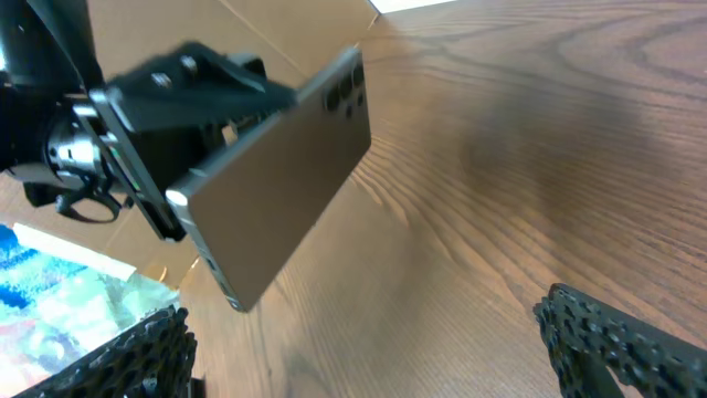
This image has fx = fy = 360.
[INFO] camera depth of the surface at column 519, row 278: 11 in
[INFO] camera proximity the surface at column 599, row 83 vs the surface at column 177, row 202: The surface at column 177, row 202
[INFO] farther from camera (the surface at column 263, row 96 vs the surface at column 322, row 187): The surface at column 322, row 187
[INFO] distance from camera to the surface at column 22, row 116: 8 in
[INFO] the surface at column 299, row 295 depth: 19 in
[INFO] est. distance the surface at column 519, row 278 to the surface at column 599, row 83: 8 in
